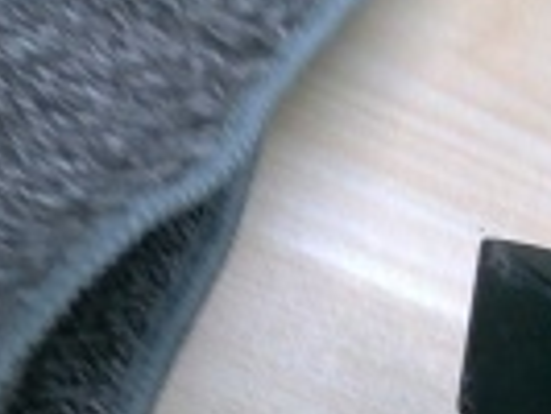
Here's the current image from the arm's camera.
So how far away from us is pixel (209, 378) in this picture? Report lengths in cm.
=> 12.8 cm
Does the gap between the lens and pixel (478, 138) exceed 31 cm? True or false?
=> false
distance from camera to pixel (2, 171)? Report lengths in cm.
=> 13.0 cm
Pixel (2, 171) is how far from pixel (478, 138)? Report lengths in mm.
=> 79 mm
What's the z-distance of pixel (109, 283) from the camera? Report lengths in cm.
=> 11.7 cm
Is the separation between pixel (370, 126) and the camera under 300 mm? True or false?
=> true
